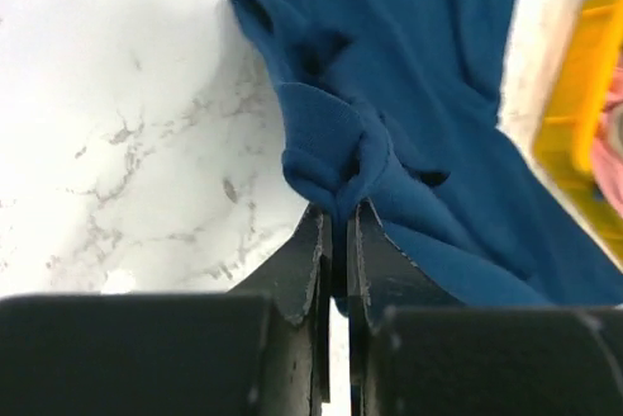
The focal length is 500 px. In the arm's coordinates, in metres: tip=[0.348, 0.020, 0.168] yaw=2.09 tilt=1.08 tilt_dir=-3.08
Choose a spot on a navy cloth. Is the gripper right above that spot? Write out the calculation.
Navy cloth: at (380, 34)
Where the gripper would land: (158, 187)
Error right in the picture ≈ 0.155 m
Error up in the picture ≈ 0.106 m
Picture right, in the arm's axes = (cos(yaw), sin(yaw)) = (cos(2.09), sin(2.09)) = (-0.496, 0.868)
Picture up, in the arm's axes = (-sin(yaw), cos(yaw)) = (-0.868, -0.496)
Move = error right × picture right + error up × picture up = 0.155 × (-0.496, 0.868) + 0.106 × (-0.868, -0.496) = (-0.169, 0.082) m
New position = tip + move = (0.348, 0.020) + (-0.169, 0.082) = (0.179, 0.102) m
Length of the move = √((-0.169)² + 0.082²) = 0.188 m
Lined up (within 0.02 m)? 0.188 ≥ 0.02, so no
